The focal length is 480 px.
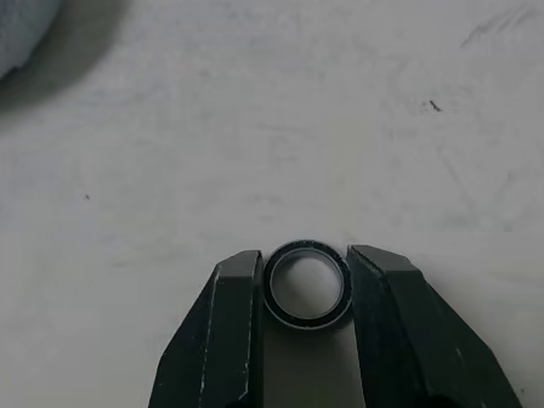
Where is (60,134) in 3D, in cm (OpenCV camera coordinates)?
(-5.6, -1.9, 12.4)

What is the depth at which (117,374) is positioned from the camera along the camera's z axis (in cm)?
9.4

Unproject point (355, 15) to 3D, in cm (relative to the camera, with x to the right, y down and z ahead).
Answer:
(2.4, -5.5, 14.1)

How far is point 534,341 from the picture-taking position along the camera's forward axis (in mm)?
99

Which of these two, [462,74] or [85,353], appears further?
[462,74]

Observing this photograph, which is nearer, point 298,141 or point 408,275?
point 408,275

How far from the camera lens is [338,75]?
0.132 metres

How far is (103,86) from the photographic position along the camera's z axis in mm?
132

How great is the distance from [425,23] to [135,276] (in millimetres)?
106

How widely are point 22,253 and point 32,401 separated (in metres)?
0.033

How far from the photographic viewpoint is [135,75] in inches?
5.27

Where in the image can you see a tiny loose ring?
[306, 322]

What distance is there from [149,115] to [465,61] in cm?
8.7

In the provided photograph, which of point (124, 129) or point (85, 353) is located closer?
point (85, 353)

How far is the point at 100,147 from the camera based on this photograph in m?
0.122

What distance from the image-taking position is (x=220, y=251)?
10.8 centimetres

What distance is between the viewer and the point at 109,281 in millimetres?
104

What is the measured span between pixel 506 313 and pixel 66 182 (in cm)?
10.6
